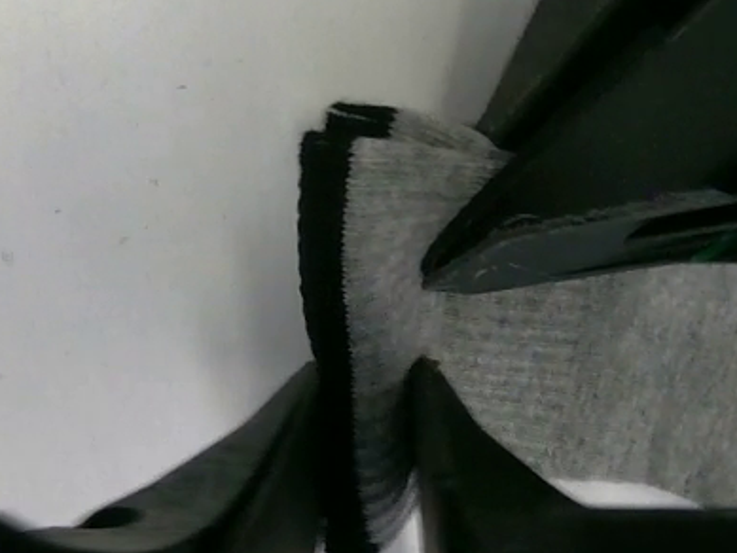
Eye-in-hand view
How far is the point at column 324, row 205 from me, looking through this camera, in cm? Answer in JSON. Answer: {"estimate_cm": 12.8}
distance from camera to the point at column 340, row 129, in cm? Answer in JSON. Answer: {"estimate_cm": 12.7}
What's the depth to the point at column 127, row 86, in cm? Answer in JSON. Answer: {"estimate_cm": 13.4}
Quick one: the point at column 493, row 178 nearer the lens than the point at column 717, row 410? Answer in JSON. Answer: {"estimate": true}
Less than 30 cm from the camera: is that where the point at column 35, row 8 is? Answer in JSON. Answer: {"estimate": true}
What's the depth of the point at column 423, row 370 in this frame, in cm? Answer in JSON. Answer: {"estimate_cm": 13.7}
